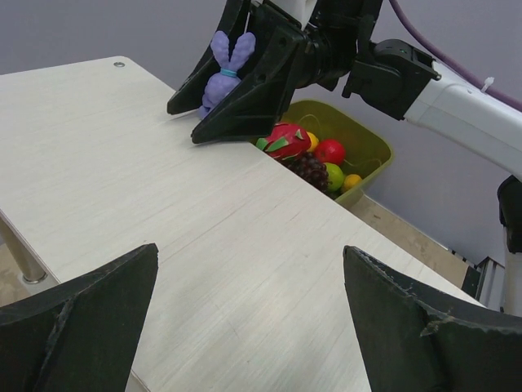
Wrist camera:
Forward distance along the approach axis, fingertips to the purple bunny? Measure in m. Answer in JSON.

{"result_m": 0.180}

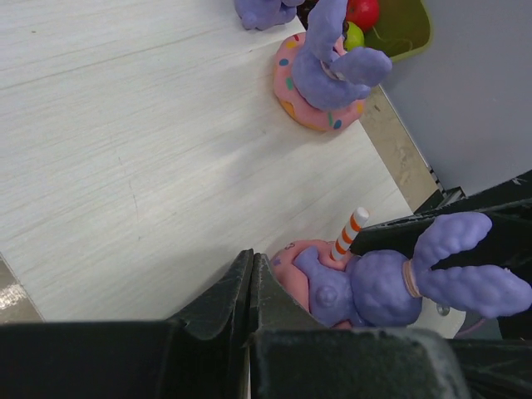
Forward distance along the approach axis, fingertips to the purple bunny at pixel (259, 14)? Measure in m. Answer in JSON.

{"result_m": 0.119}

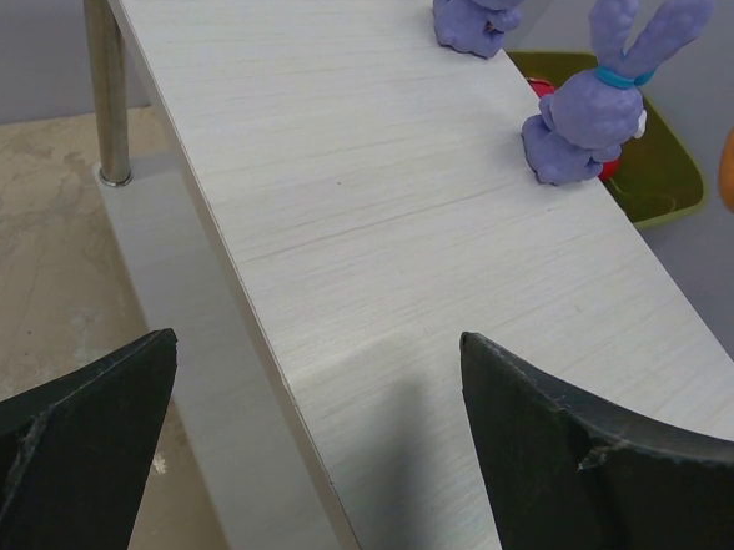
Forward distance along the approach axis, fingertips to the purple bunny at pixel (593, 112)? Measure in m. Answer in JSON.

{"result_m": 0.095}

